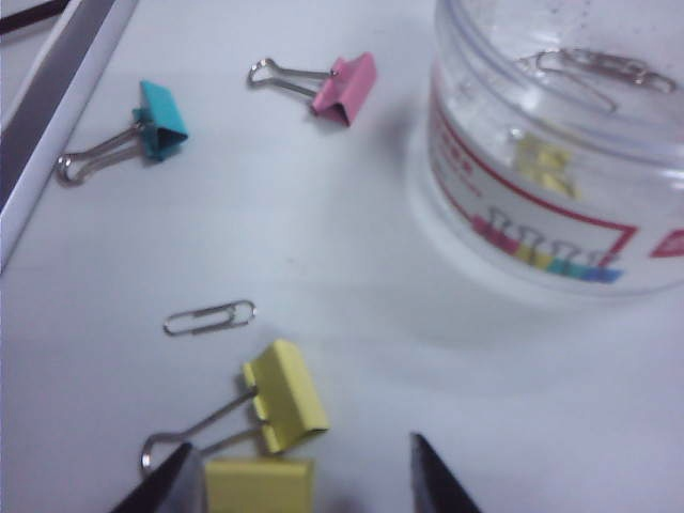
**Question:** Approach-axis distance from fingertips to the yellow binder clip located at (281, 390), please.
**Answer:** 3.0 centimetres

